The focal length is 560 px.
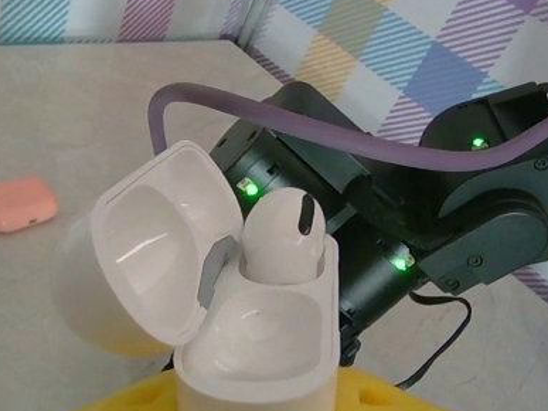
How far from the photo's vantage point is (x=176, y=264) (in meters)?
0.079

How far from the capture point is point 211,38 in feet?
3.034

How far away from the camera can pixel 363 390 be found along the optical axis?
0.079 m

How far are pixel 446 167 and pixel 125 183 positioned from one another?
16.7 centimetres

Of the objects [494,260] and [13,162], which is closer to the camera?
[494,260]

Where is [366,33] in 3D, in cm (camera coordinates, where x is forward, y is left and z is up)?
(84.1, -13.9, 26.1)

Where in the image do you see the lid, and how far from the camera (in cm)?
(143,265), 7.3 cm

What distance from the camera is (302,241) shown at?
0.092m

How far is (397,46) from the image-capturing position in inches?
32.11

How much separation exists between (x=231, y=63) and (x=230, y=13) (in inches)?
5.13

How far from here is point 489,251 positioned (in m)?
0.241

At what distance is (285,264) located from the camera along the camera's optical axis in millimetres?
88

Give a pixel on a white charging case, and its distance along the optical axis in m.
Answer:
(257, 364), 0.068 m

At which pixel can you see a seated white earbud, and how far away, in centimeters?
[281,237], 9.1 centimeters

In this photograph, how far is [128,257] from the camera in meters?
0.071

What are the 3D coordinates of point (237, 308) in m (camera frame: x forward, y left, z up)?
(0.078, 0.005, -0.014)

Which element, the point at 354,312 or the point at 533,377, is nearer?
the point at 354,312

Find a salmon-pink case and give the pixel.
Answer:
(16, 203)

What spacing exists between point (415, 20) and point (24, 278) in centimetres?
63.2

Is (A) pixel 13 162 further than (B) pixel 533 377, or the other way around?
(B) pixel 533 377

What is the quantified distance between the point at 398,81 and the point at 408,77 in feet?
0.055
